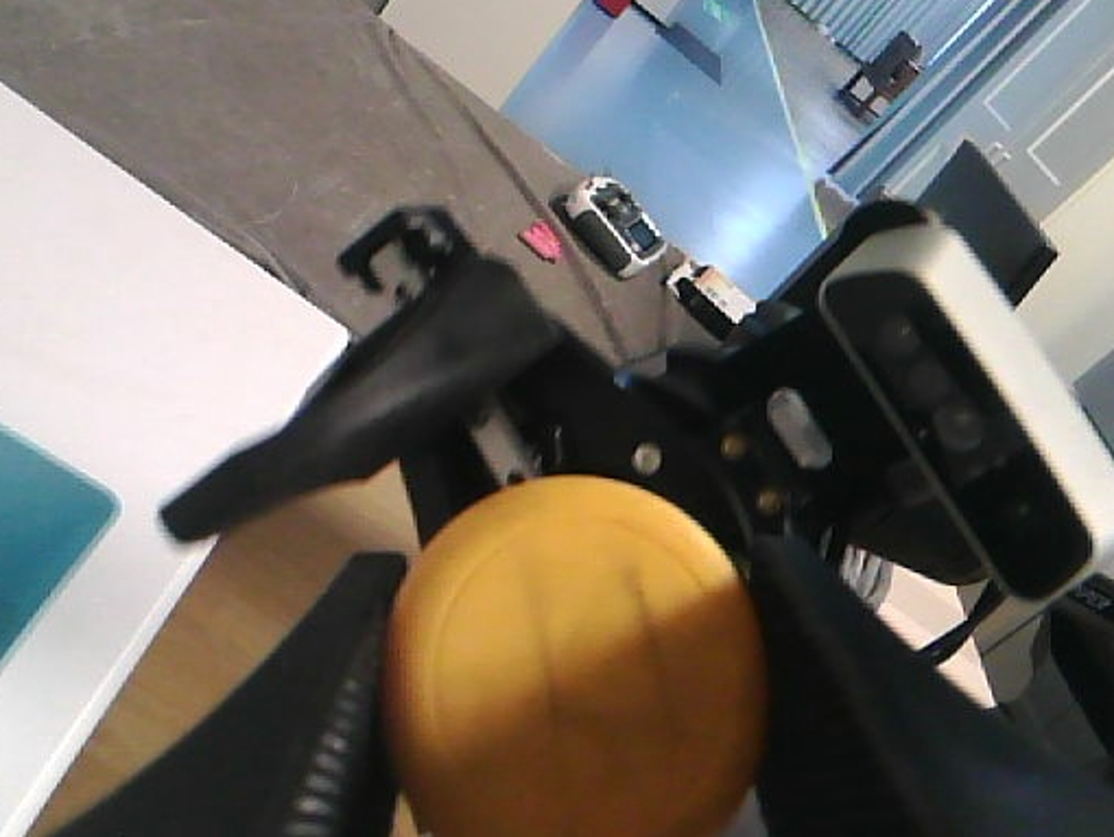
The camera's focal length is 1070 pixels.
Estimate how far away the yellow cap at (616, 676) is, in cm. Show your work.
Real span ≈ 3.3 cm
Endpoints: (385, 676), (763, 676)
Span in the image = 763 - 385 = 378 px
Distance from the camera = focal length × real span / span in the image = 1070 × 3.3 / 378 = 9.3 cm
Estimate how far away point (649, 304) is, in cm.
143.3
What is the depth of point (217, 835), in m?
0.071
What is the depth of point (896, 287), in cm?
20.0
